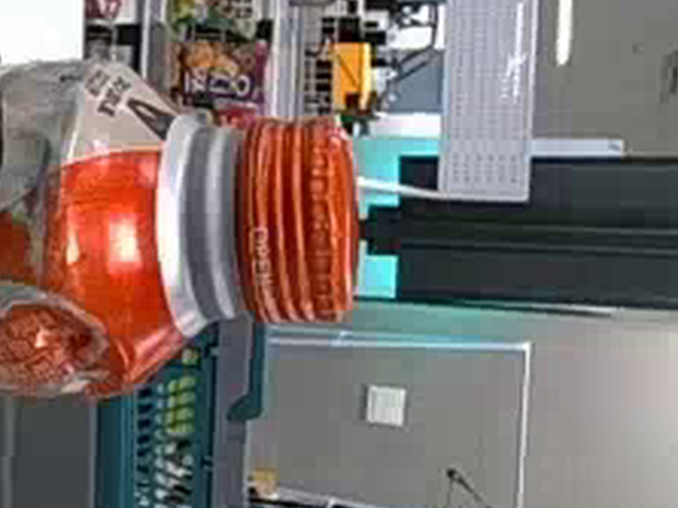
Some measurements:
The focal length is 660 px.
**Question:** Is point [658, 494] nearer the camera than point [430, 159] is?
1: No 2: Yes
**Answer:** 1: No

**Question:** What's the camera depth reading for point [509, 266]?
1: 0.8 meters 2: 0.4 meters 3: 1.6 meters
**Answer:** 3: 1.6 meters

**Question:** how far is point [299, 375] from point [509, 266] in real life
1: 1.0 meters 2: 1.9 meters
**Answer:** 1: 1.0 meters

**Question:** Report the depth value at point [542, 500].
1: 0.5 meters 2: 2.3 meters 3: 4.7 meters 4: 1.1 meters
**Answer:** 2: 2.3 meters

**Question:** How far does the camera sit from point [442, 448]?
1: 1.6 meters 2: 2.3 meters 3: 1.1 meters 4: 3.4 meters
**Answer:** 2: 2.3 meters

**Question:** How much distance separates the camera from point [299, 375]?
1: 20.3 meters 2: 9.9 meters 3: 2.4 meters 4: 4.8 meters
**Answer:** 3: 2.4 meters

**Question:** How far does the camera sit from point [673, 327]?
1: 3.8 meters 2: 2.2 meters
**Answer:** 2: 2.2 meters

